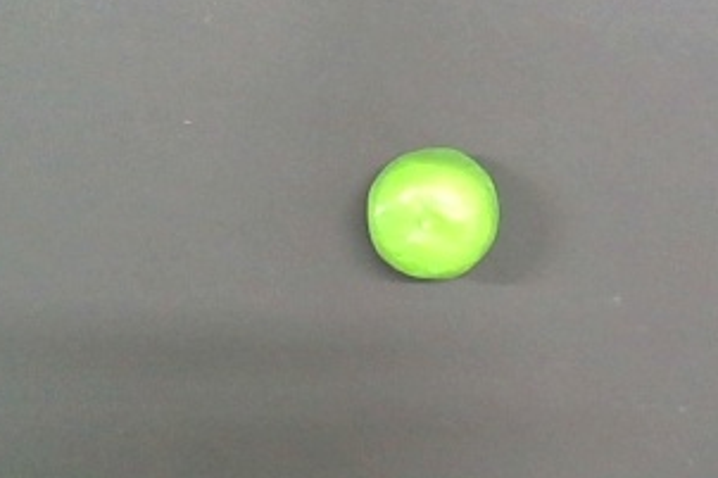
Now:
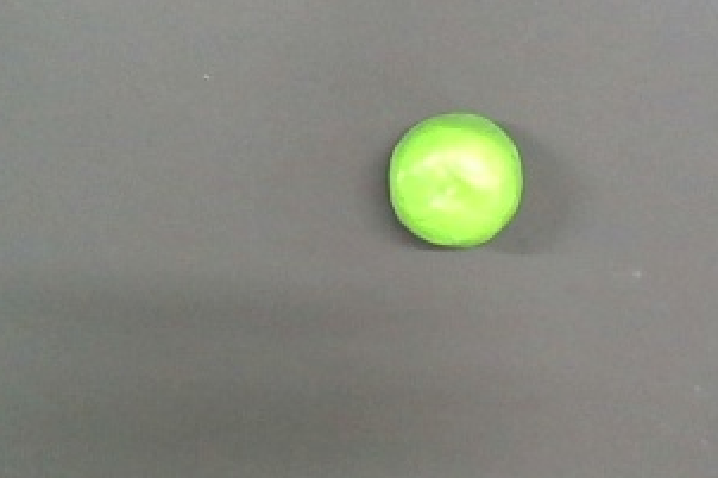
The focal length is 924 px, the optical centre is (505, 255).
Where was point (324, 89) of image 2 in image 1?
[302, 129]
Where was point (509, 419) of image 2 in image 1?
[498, 446]
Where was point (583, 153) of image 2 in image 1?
[558, 182]
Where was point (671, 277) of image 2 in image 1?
[651, 300]
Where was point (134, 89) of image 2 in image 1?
[117, 136]
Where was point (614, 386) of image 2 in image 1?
[599, 409]
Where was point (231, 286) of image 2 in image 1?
[219, 325]
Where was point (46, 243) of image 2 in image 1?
[36, 290]
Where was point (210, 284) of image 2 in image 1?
[198, 324]
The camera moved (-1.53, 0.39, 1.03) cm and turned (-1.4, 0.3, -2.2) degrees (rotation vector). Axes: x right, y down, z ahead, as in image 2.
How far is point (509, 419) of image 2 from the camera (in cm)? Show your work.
Same point in image 1: (498, 446)
Lens distortion: small
Without the rotation = (498, 446) rotated by (1.4, -0.3, 2.2) degrees = (486, 422)
Disparity in x = 486 - 509 = -23 px
Pixels from centre = 486 - 505 = -19 px
Depth = (focal length * move right - pixels from centre * move ahead) / disparity = (924 * (-1.53) - (-19) * 1.03) / (-23) = (-1413.72 - (-19.57)) / (-23) = -1394.15 / (-23) = 60.6 cm
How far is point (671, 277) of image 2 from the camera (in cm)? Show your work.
Same point in image 1: (651, 300)
Lens distortion: small
Without the rotation = (651, 300) rotated by (1.4, -0.3, 2.2) degrees = (645, 283)
Disparity in x = 645 - 671 = -26 px
Pixels from centre = 645 - 505 = 140 px
Depth = (focal length * move right - pixels from centre * move ahead) / disparity = (924 * (-1.53) - 140 * 1.03) / (-26) = (-1413.72 - 144.2) / (-26) = -1557.92 / (-26) = 59.9 cm
